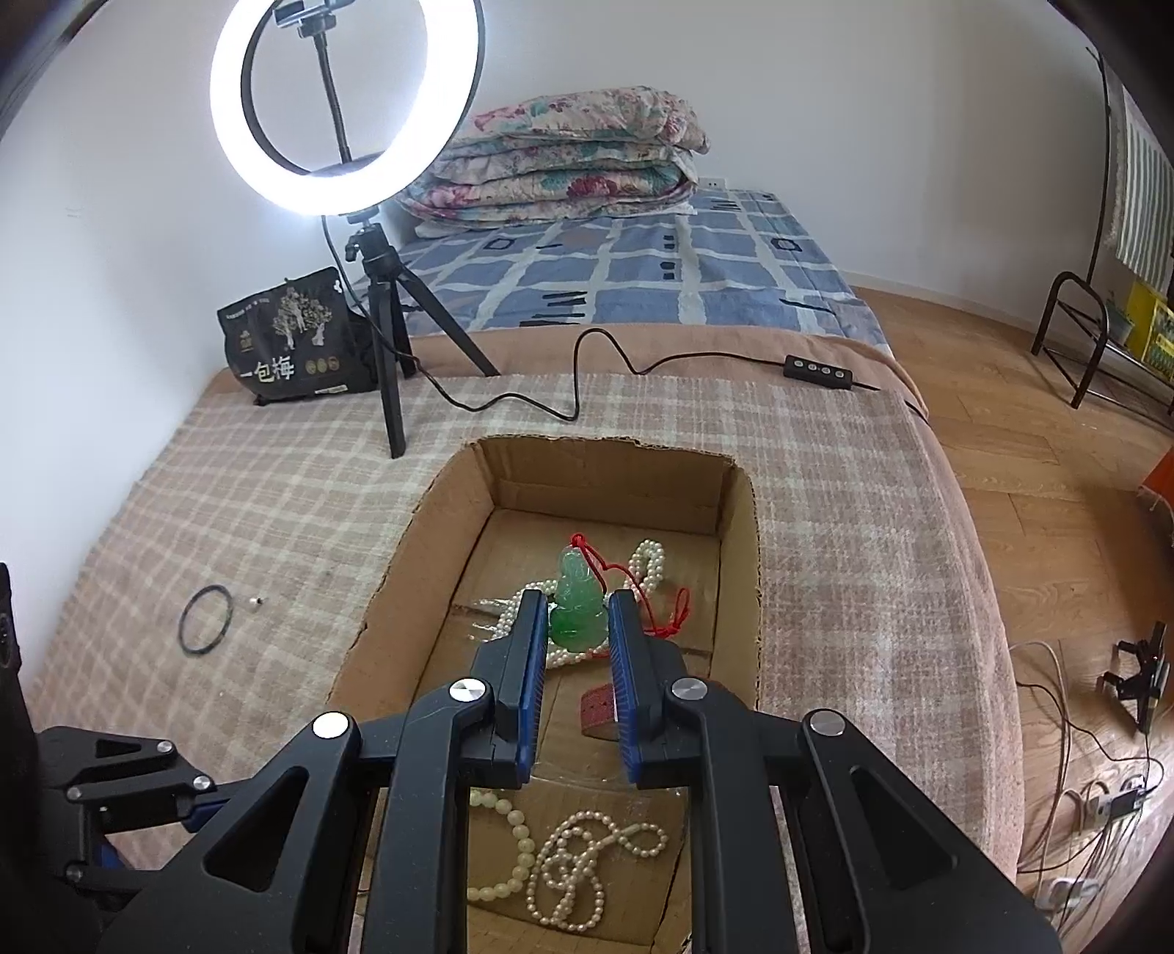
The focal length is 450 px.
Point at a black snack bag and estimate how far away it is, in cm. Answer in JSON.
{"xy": [295, 339], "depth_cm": 42.6}
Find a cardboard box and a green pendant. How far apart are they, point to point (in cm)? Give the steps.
Cardboard box: pixel (495, 521), depth ≈ 29.8 cm
Green pendant: pixel (580, 614), depth ≈ 13.4 cm
Difference in the image plane ≈ 5.8 cm
Depth difference = 29.8 - 13.4 = 16.4 cm
Straight-line distance = √(difference in the image plane² + depth difference²) = √(5.8² + 16.4²) = 17.4 cm
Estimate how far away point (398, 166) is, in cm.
23.8
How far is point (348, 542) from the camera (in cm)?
31.1
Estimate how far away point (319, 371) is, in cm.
44.0
